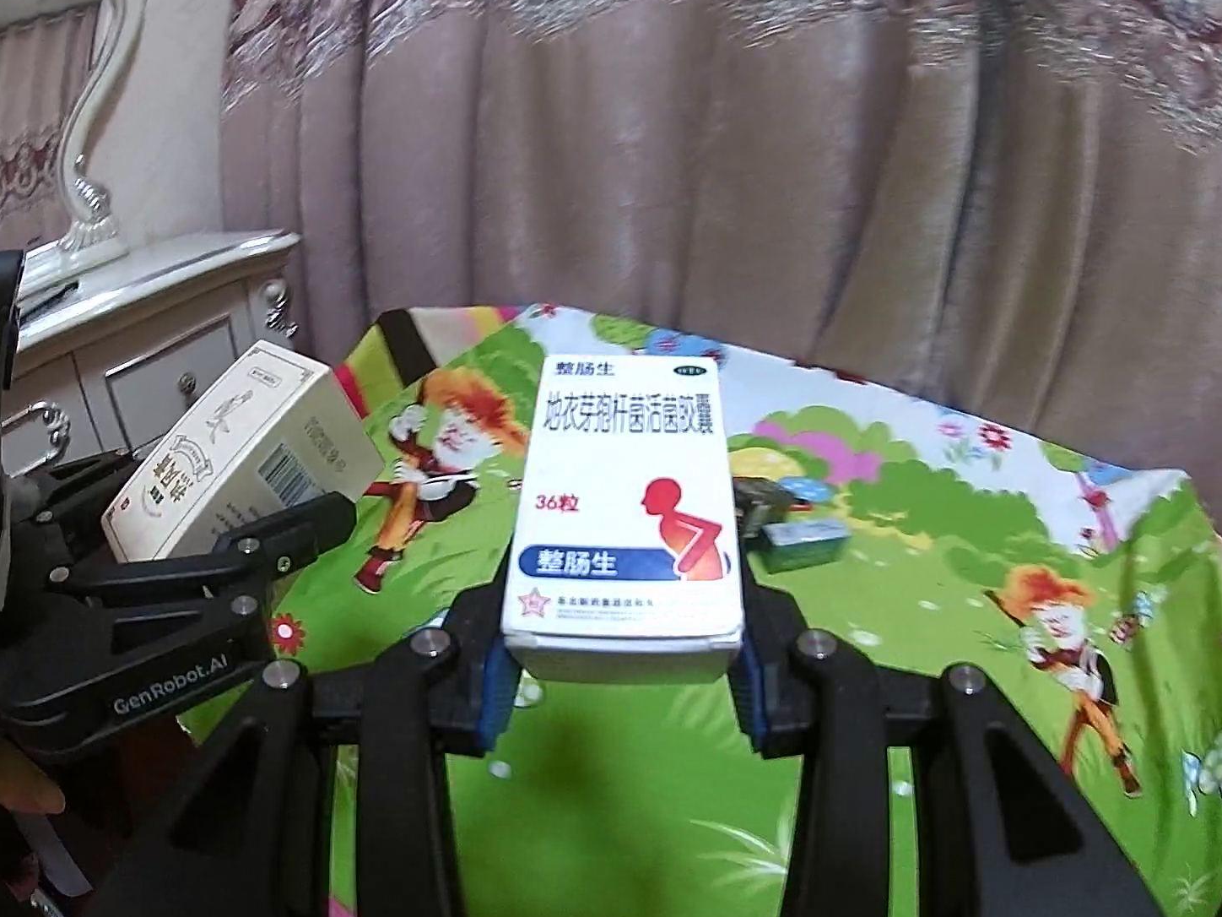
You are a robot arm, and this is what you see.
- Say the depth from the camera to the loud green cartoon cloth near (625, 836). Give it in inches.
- Somewhere near 7.7 in.
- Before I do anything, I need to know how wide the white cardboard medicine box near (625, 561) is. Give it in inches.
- Close to 1.6 in.
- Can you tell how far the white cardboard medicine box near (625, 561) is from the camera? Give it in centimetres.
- The depth is 8.7 cm.
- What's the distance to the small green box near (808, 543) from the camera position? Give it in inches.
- About 14.7 in from the camera.
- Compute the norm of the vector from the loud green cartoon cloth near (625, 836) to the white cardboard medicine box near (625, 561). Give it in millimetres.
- Best guess: 218 mm.
